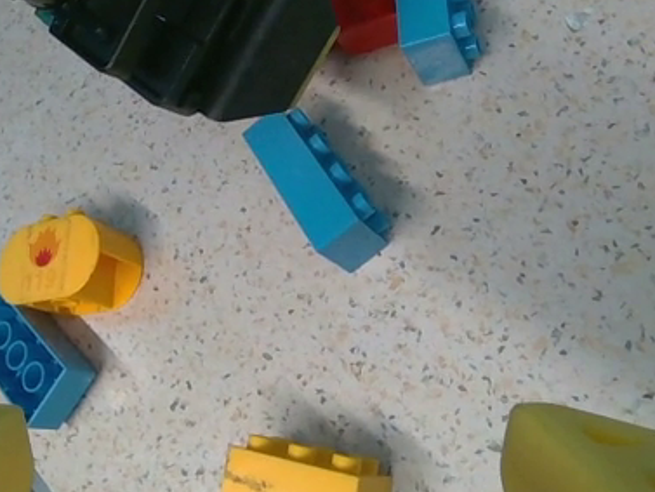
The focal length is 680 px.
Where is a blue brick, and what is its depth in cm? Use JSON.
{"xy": [35, 362], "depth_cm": 30.1}
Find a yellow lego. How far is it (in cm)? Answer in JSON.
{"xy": [308, 489], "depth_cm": 21.2}
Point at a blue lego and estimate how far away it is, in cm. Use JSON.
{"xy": [320, 192], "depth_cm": 24.7}
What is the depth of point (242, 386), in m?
0.27
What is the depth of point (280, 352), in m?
0.27
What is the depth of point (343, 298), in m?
0.26
